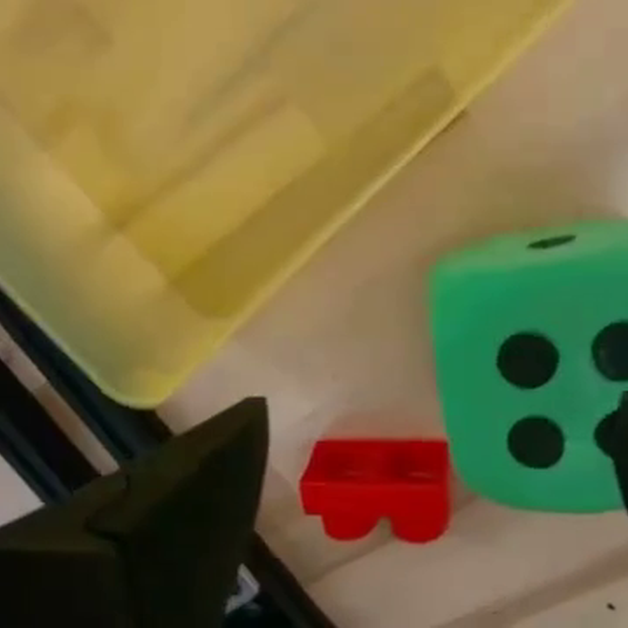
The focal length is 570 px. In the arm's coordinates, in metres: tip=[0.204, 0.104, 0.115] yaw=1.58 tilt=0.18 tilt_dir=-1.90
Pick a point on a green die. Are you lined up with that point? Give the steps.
Green die: at (576, 321)
Where the gripper would land: (454, 331)
Error right in the picture ≈ 0.033 m
Error up in the picture ≈ 0.006 m
Picture right, in the arm's axes = (cos(yaw), sin(yaw)) = (cos(1.58), sin(1.58)) = (-0.009, 1.000)
Picture up, in the arm's axes = (-sin(yaw), cos(yaw)) = (-1.000, -0.009)
Move = error right × picture right + error up × picture up = 0.033 × (-0.009, 1.000) + 0.006 × (-1.000, -0.009) = (-0.006, 0.033) m
Goal = tip + move = (0.204, 0.104) + (-0.006, 0.033) = (0.198, 0.137) m
Length of the move = √((-0.006)² + 0.033²) = 0.034 m
Lined up (within 0.02 m)? 0.034 ≥ 0.02, so no
